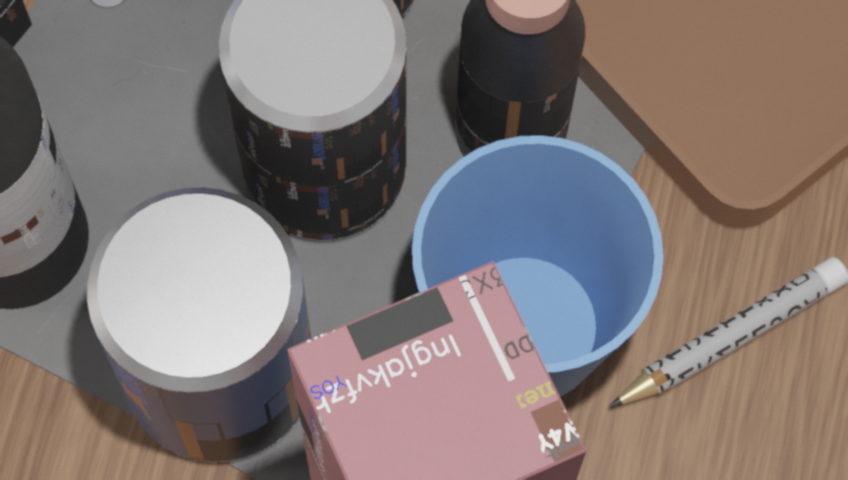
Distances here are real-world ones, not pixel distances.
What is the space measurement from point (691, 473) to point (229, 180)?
218 millimetres

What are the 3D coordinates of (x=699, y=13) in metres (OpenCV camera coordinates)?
(0.114, -0.094, 0.883)

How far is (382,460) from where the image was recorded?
2.028 feet

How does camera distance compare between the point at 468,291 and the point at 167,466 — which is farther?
the point at 167,466

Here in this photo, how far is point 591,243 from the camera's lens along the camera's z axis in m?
0.812

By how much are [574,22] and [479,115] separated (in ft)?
0.208

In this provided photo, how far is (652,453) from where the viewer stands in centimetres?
82.6

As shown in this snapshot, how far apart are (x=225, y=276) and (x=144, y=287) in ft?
0.091

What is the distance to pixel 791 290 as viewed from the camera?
83.6cm

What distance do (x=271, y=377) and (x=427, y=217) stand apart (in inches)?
3.13

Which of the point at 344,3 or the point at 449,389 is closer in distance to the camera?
the point at 449,389

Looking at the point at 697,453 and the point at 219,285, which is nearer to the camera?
the point at 219,285

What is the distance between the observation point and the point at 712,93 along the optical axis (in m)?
0.871

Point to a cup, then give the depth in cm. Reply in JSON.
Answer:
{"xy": [548, 244], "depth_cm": 83.2}

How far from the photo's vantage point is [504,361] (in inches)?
24.74

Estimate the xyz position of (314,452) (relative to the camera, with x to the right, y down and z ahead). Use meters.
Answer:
(-0.036, 0.070, 0.705)

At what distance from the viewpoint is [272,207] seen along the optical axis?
32.61 inches

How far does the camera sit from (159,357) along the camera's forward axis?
2.363 feet
